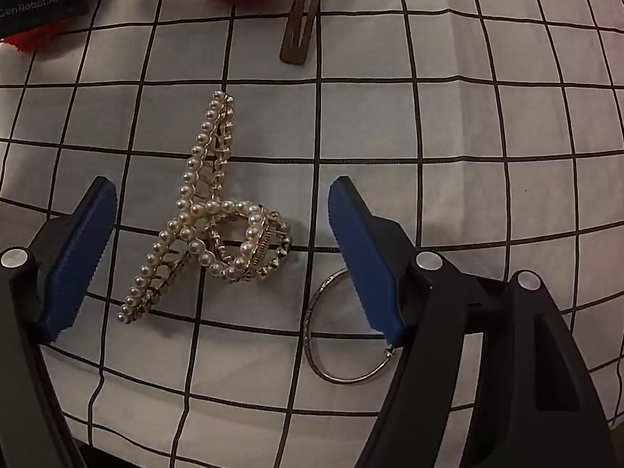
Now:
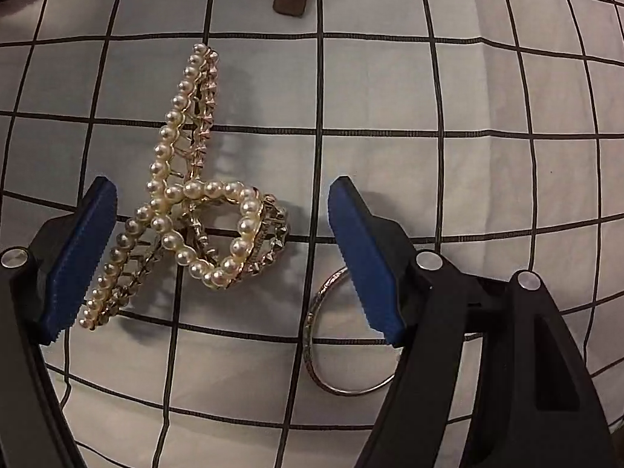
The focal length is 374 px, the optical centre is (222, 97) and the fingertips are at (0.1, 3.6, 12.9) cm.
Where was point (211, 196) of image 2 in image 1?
[227, 212]
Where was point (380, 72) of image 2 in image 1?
[369, 110]
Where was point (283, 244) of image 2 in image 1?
[286, 253]
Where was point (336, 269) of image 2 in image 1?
[333, 272]
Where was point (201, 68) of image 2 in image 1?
[220, 110]
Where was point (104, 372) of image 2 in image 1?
[135, 363]
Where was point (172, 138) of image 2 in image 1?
[197, 167]
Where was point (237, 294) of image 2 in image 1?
[250, 295]
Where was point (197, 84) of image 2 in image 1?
[217, 124]
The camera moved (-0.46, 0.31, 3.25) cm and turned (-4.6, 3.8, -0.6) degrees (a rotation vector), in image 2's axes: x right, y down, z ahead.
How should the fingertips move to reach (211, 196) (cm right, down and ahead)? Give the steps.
Same point in image 1: (227, 212)
Lens distortion: too large to triangulate
Depth by eye ≈ 11.0 cm
Right of the camera = (x - centre x) · depth / focal length = (211 - 222) · 11.0 / 374 = -0.3 cm
Down from the camera = (y - centre y) · depth / focal length = (196 - 97) · 11.0 / 374 = 2.9 cm
From the fingertips = (right, down, depth) - fingertips = (-0.3, 2.9, 11.0) - (0.1, 3.6, 12.9) = (-0.4, -0.7, -1.9) cm
Between the fingers? maybe
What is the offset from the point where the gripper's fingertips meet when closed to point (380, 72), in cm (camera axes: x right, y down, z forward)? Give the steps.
Same point in image 1: (369, 110)
Lens distortion: small
Corrected for the turn = (369, 110) rotated by (4.6, -3.8, 0.6) degrees = (341, 81)
Shift in x = 341 - 380 = -39 px
Pixels from centre = 341 - 222 = 119 px
Depth = (focal length · move right - pixels from centre · move ahead) / shift = (374 · (-0.46) - 119 · 3.25) / (-39) = (-172.04 - 386.75) / (-39) = -558.79 / (-39) = 14.3 cm
Right of the camera ≈ 6.4 cm
Down from the camera ≈ -1.0 cm
From the fingertips = (right, down, depth) - fingertips = (6.4, -1.0, 14.3) - (0.1, 3.6, 12.9) = (6.3, -4.6, 1.4) cm
Between the fingers? no
